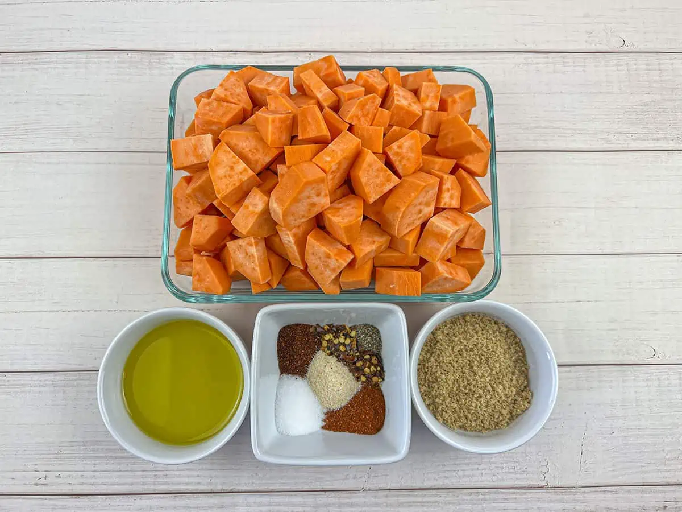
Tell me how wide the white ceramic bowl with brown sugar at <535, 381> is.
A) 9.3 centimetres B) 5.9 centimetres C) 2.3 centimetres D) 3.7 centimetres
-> A
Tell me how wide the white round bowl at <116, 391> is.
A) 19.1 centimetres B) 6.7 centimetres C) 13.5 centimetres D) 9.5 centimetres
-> D
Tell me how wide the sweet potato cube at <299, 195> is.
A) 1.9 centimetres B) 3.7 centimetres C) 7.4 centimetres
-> B
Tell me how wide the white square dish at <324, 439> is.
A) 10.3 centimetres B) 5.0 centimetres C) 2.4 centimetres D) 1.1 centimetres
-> A
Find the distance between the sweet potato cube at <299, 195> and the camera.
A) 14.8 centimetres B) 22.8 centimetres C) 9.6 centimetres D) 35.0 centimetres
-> D
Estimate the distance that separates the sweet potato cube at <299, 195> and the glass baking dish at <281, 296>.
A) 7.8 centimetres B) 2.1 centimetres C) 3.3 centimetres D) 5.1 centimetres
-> A
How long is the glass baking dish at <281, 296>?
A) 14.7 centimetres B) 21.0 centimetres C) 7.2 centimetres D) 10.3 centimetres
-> B
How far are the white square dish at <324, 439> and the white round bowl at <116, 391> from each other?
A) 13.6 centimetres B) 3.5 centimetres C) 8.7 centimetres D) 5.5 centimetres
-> A
